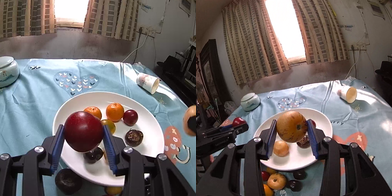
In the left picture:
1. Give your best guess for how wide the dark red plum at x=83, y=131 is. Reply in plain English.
The breadth of the dark red plum at x=83, y=131 is about 39 mm.
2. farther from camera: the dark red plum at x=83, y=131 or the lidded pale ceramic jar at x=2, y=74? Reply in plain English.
Measured from the camera, the farther of the dark red plum at x=83, y=131 and the lidded pale ceramic jar at x=2, y=74 is the lidded pale ceramic jar.
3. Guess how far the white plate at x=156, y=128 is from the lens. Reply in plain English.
The depth at the white plate at x=156, y=128 is 250 mm.
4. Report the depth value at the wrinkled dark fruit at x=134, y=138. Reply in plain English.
The image puts the wrinkled dark fruit at x=134, y=138 at a depth of 226 mm.
